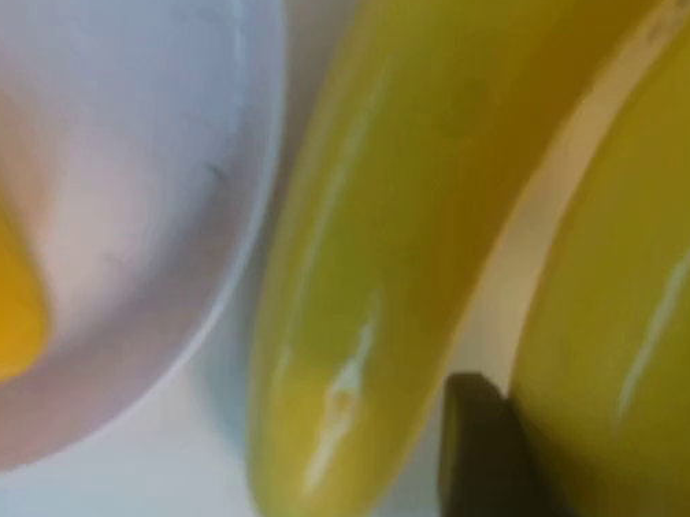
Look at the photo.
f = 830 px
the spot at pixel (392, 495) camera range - 0.187 m
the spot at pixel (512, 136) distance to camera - 0.129 m
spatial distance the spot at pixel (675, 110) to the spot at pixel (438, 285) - 0.055 m
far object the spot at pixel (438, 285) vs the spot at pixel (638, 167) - the spot at pixel (438, 285)
